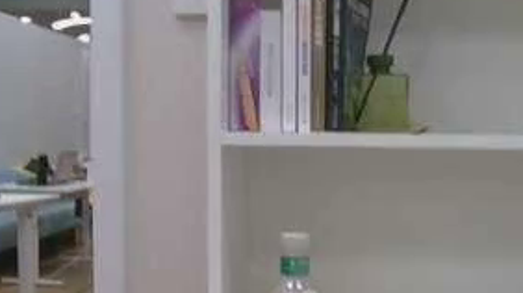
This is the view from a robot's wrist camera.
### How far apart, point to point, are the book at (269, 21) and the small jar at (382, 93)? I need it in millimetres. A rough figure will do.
196 millimeters

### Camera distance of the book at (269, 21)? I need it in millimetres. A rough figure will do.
1026 millimeters

